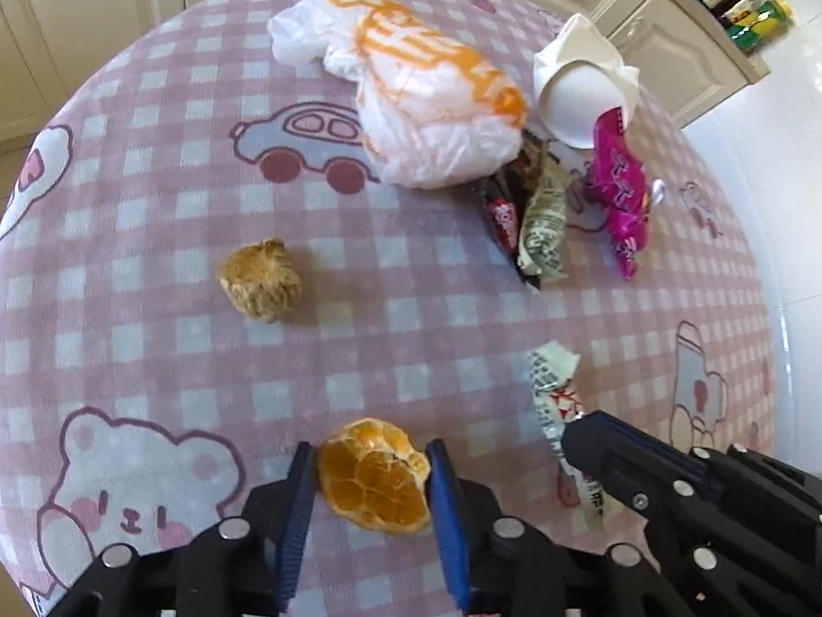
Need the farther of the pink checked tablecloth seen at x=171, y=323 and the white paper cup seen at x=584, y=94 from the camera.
Looks like the white paper cup.
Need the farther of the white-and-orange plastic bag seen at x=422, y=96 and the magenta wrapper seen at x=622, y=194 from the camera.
Looks like the magenta wrapper.
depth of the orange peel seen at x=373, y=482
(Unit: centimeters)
I'd estimate 11.5 cm.
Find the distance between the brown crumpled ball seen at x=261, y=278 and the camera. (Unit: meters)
I'd estimate 0.114 m.
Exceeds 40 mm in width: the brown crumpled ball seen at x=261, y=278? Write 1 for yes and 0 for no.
0
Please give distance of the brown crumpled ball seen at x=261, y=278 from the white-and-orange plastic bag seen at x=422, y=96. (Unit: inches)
I get 3.2 in.
